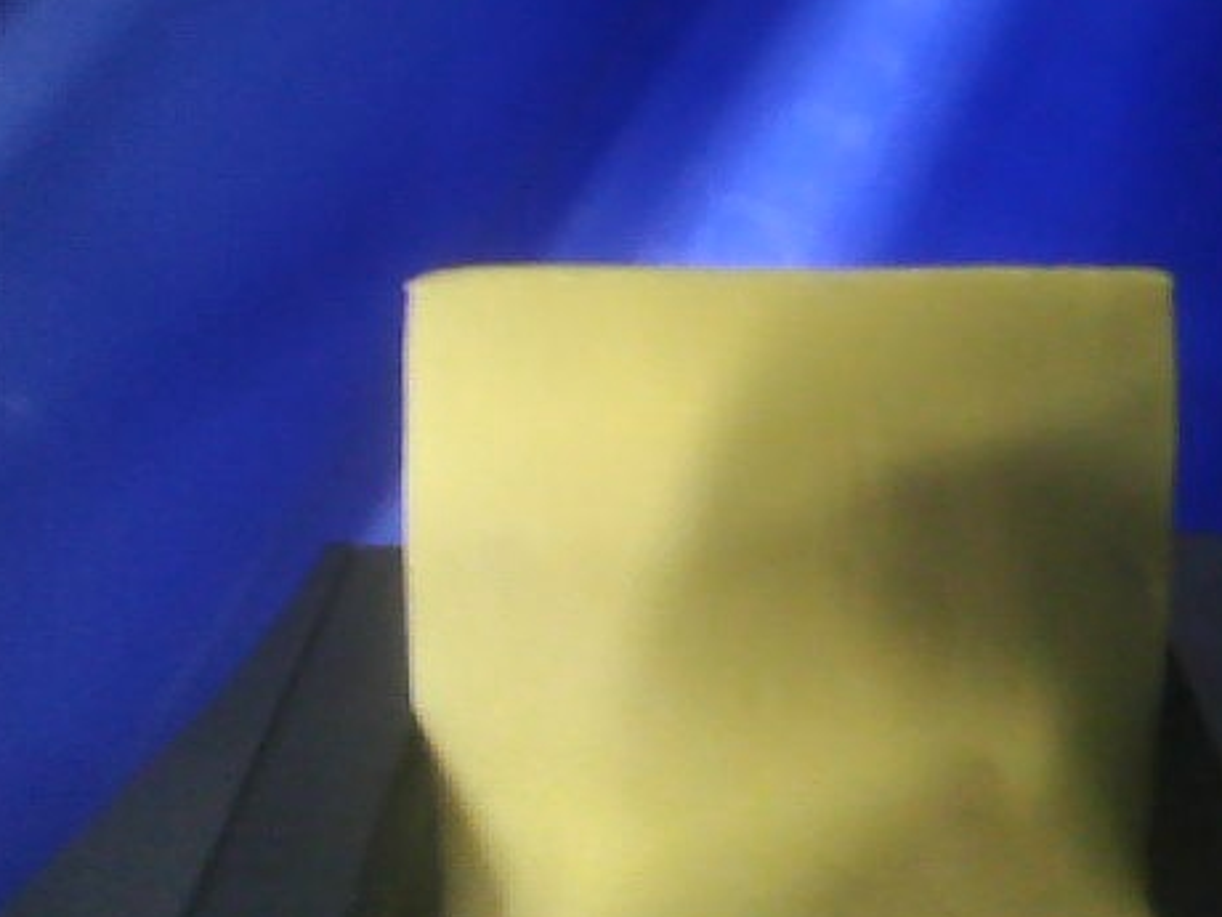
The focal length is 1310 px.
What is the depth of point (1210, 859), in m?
0.08
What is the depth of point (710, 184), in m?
0.38
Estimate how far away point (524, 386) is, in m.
0.09
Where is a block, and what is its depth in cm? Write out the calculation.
Location: (792, 610)
Edges: (407, 610), (1167, 610)
Apparent span = 1167 − 407 = 760 px
True span ≈ 5.2 cm
Distance from the camera = focal length × true span ÷ apparent span = 1310 × 5.2 ÷ 760 = 9.0 cm
